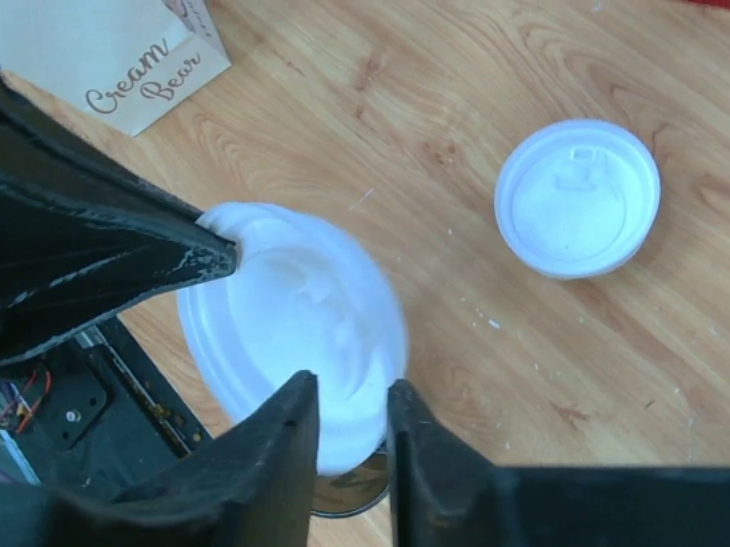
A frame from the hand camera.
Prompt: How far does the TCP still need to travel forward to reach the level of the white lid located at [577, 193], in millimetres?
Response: Around 192 millimetres to go.

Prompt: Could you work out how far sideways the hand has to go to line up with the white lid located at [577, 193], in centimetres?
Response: Around 12.6 centimetres to the right.

